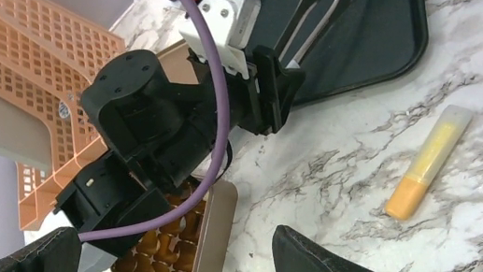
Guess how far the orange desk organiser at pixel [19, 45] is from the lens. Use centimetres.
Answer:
roughly 65.9 centimetres
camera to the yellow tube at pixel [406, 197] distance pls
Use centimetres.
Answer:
roughly 35.5 centimetres
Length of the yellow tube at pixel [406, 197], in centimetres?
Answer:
roughly 11.7 centimetres
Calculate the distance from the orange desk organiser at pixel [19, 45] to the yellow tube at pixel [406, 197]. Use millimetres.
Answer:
roughly 661 millimetres
